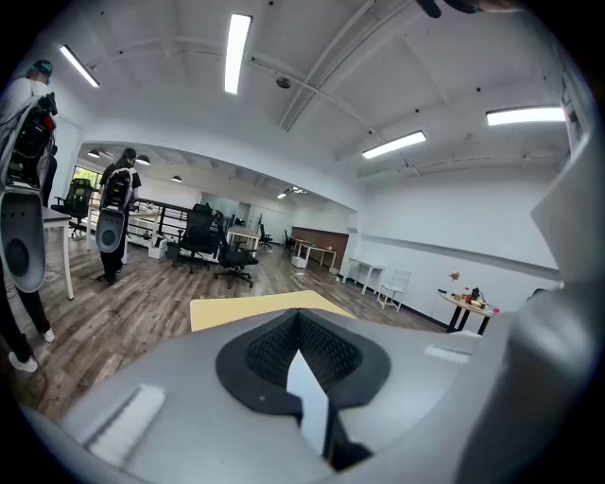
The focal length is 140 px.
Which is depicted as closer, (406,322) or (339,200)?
(406,322)

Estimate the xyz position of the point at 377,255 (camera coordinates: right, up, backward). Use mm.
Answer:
(2232, -471, -3728)

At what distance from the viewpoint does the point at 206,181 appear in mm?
5017

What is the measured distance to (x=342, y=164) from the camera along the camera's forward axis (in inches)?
152.08

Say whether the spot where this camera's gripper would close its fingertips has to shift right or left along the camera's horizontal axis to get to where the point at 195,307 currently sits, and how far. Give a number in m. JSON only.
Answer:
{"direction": "left", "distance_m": 0.346}

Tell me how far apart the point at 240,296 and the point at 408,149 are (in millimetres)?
4339

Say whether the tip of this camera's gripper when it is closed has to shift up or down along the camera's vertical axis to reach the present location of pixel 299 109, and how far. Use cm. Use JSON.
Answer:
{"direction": "up", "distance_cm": 275.4}

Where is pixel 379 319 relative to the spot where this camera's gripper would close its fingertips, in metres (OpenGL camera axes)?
(1.412, -1.360, -2.015)

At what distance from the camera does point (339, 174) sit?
3853mm

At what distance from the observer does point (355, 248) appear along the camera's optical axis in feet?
14.117

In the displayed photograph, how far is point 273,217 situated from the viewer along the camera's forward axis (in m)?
5.945

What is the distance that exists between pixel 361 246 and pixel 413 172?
2.593 m

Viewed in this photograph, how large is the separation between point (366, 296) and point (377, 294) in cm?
57.8

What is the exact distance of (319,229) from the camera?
21.122 feet

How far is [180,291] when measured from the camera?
4.782ft

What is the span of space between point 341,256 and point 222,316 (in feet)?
16.336

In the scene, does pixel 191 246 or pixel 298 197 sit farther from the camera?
pixel 298 197

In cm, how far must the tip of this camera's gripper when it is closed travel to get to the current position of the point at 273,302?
50.3

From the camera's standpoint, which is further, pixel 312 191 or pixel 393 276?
pixel 312 191

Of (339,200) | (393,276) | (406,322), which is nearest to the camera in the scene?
(406,322)

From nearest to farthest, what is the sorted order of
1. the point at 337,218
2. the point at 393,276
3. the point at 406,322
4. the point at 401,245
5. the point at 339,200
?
the point at 406,322, the point at 393,276, the point at 401,245, the point at 339,200, the point at 337,218

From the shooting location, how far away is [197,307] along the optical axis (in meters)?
0.381

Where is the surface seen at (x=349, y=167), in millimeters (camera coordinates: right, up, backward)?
(1541, 2193, -3967)

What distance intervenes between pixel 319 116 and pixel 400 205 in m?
2.921

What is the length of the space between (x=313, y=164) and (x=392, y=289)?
3.527 metres

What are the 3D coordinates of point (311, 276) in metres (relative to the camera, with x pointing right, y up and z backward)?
(0.346, -1.040, -3.869)

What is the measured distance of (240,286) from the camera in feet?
7.127
